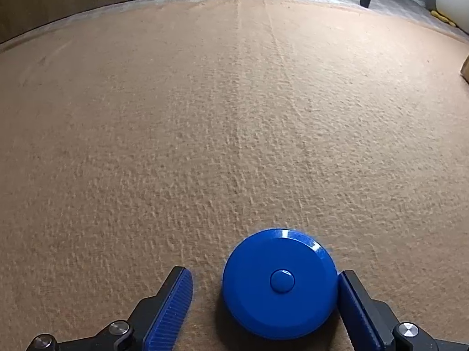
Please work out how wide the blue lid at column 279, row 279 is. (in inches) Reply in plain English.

Width-wise, the blue lid at column 279, row 279 comes in at 1.9 in.

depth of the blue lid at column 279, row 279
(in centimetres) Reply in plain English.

Looking through the camera, the blue lid at column 279, row 279 is about 10.7 cm away.

